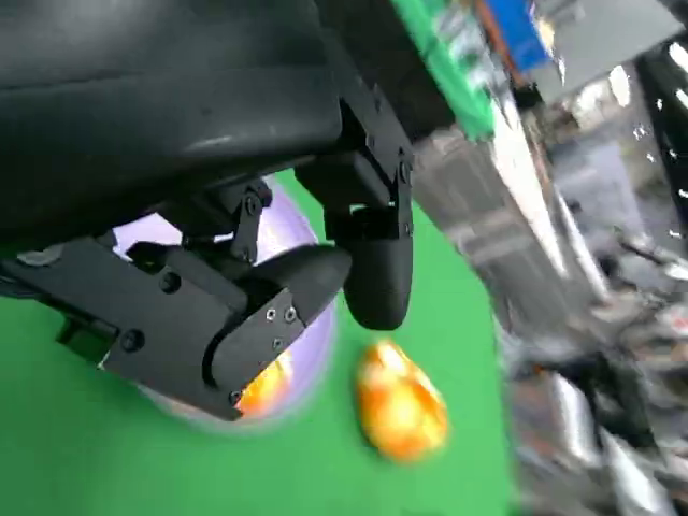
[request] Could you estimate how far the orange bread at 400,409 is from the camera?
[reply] 0.342 meters.
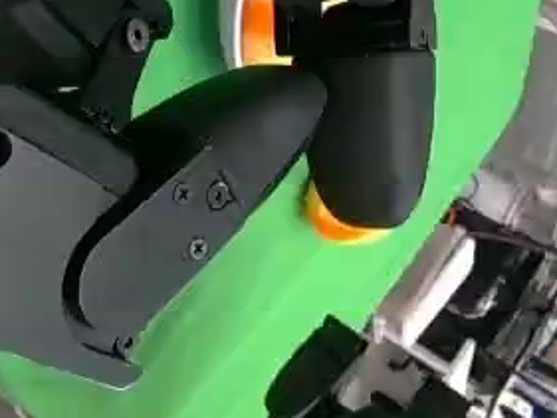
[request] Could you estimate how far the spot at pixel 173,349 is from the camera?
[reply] 0.471 meters.
